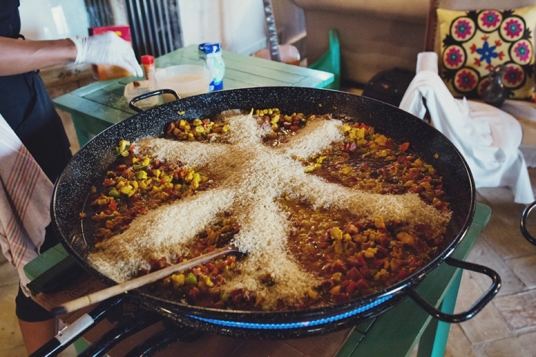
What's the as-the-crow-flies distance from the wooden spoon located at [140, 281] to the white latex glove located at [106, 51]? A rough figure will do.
It's about 67 centimeters.

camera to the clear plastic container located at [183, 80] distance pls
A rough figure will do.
The camera is 141 centimeters from the clear plastic container located at [183, 80].

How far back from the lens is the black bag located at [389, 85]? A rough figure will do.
The depth is 223 centimeters.

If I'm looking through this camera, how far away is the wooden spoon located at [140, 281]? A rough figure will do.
Somewhere near 73 centimeters.

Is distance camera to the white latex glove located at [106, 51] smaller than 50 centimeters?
no

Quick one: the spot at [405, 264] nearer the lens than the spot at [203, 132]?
yes

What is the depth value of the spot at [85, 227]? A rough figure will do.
About 93 centimeters.

